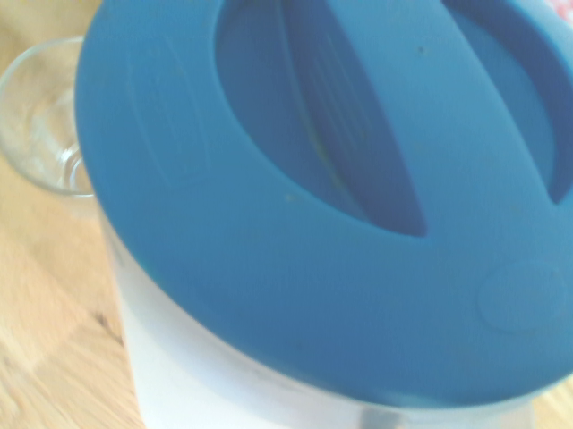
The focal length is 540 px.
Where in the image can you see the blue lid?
[340, 179]

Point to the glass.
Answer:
(39, 116)

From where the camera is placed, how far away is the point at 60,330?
14.49 inches

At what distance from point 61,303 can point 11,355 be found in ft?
0.155

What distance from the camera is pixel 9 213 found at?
1.234 feet

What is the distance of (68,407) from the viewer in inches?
14.14

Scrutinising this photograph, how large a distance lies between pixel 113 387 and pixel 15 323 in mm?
79

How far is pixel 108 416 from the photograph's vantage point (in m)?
0.360

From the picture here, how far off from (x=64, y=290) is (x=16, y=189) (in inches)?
3.04

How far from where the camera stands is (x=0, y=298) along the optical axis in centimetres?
36.9

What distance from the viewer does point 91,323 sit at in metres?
0.373

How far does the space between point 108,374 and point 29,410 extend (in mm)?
56

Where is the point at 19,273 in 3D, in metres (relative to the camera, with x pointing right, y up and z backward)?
(-0.182, -0.043, -0.372)

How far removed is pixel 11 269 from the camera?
1.219 ft

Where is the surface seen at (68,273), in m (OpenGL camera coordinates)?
(-0.151, -0.044, -0.376)

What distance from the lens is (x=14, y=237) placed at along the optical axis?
375 mm
